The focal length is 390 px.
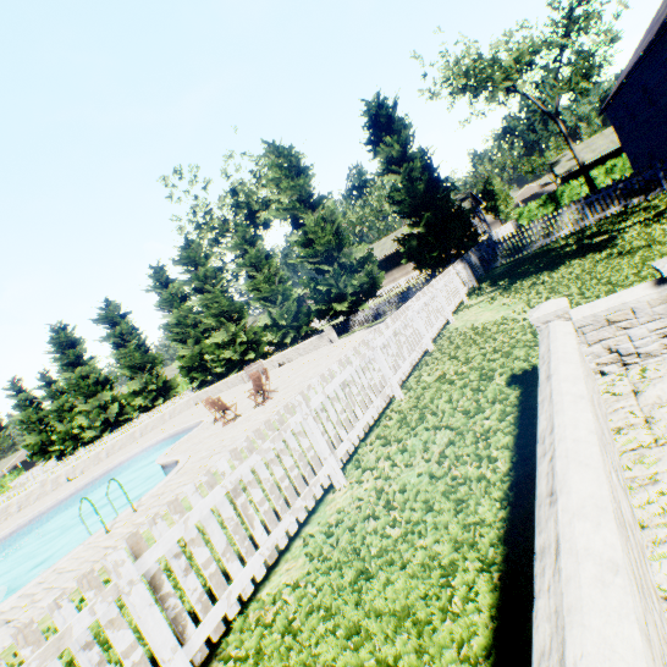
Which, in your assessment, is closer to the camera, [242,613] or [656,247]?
[242,613]

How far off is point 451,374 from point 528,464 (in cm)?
359

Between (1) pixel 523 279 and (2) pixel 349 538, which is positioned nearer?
(2) pixel 349 538

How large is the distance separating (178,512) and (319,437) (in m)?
2.10

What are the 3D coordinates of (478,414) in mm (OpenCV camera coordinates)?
(1992, 1104, 5373)

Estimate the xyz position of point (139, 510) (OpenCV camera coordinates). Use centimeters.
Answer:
(-459, 417, 963)

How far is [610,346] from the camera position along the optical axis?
4437 mm

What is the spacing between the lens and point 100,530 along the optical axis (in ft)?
31.0

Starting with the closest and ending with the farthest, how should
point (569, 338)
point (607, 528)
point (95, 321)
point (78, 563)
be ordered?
point (607, 528) < point (569, 338) < point (78, 563) < point (95, 321)

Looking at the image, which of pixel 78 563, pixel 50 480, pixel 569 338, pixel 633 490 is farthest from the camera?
pixel 50 480

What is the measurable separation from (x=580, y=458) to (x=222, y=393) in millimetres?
28880

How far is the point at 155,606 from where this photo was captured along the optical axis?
3.24m

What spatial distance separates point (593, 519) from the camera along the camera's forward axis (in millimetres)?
1820

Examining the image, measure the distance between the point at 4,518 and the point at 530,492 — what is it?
90.3 ft

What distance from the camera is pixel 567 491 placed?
2010mm

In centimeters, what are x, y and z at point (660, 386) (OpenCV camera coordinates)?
(327, 52, 385)

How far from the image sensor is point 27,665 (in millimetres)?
2626

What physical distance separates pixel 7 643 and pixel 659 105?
30389 mm

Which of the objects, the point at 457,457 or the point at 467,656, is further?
the point at 457,457

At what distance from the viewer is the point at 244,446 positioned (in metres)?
4.53

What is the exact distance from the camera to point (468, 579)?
2.96 meters

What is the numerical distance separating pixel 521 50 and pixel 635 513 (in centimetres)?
4235

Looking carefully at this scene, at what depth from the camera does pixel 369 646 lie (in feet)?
9.16
